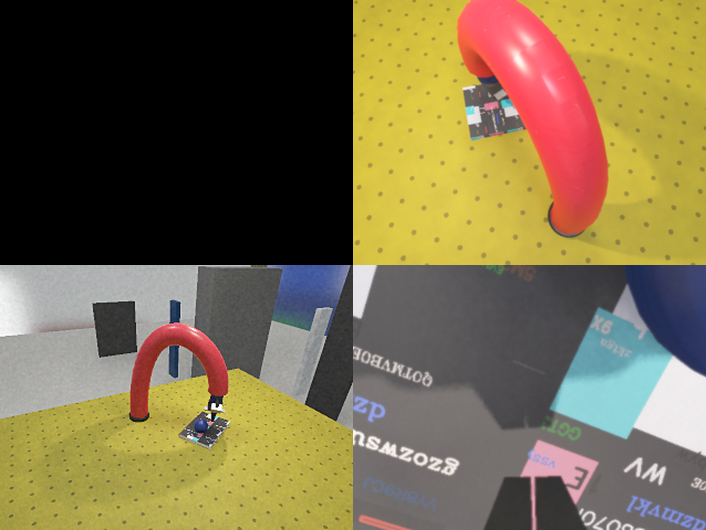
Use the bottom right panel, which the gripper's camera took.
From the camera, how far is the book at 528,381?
0.117 m or so.
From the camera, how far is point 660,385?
0.120 m or so.
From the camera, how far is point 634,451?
0.126 m or so.
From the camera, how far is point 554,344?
0.114 m or so.
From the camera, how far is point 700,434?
0.125 m or so.
